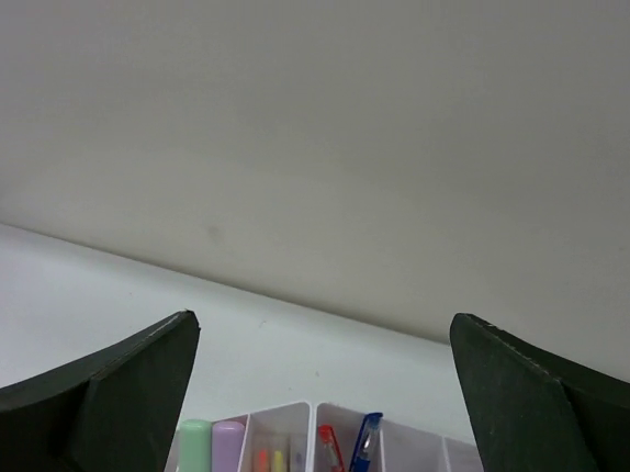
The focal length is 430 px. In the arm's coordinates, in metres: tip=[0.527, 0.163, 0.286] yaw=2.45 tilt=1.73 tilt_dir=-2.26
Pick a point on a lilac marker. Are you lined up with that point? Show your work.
Lilac marker: at (228, 433)
Spot straight below the gripper: below the picture
Gap right in the picture ≈ -0.070 m
Gap up in the picture ≈ 0.056 m
Picture right, in the arm's axes = (cos(yaw), sin(yaw)) = (cos(2.45), sin(2.45)) = (-0.770, 0.638)
Picture up, in the arm's axes = (-sin(yaw), cos(yaw)) = (-0.638, -0.770)
Move = gap right × picture right + gap up × picture up = -0.070 × (-0.770, 0.638) + 0.056 × (-0.638, -0.770) = (0.018, -0.088) m
Goal = tip + move = (0.527, 0.163) + (0.018, -0.088) = (0.545, 0.075) m
Distance to move = √(0.018² + (-0.088)²) = 0.090 m
Lined up (within 0.02 m)? 0.090 ≥ 0.02, so no
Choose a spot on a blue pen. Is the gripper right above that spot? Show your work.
Blue pen: at (367, 439)
Spot straight below the gripper: below the picture
Gap right in the picture ≈ 0.029 m
Gap up in the picture ≈ 0.056 m
Picture right, in the arm's axes = (cos(yaw), sin(yaw)) = (cos(2.45), sin(2.45)) = (-0.770, 0.638)
Picture up, in the arm's axes = (-sin(yaw), cos(yaw)) = (-0.638, -0.770)
Move = gap right × picture right + gap up × picture up = 0.029 × (-0.770, 0.638) + 0.056 × (-0.638, -0.770) = (-0.058, -0.025) m
Goal = tip + move = (0.527, 0.163) + (-0.058, -0.025) = (0.469, 0.138) m
Distance to move = √((-0.058)² + (-0.025)²) = 0.063 m
Lined up (within 0.02 m)? 0.063 ≥ 0.02, so no
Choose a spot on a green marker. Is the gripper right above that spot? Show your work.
Green marker: at (194, 430)
Spot straight below the gripper: below the picture
Gap right in the picture ≈ -0.094 m
Gap up in the picture ≈ 0.057 m
Picture right, in the arm's axes = (cos(yaw), sin(yaw)) = (cos(2.45), sin(2.45)) = (-0.770, 0.638)
Picture up, in the arm's axes = (-sin(yaw), cos(yaw)) = (-0.638, -0.770)
Move = gap right × picture right + gap up × picture up = -0.094 × (-0.770, 0.638) + 0.057 × (-0.638, -0.770) = (0.036, -0.104) m
Goal = tip + move = (0.527, 0.163) + (0.036, -0.104) = (0.563, 0.059) m
Distance to move = √(0.036² + (-0.104)²) = 0.110 m
Lined up (within 0.02 m)? 0.110 ≥ 0.02, so no
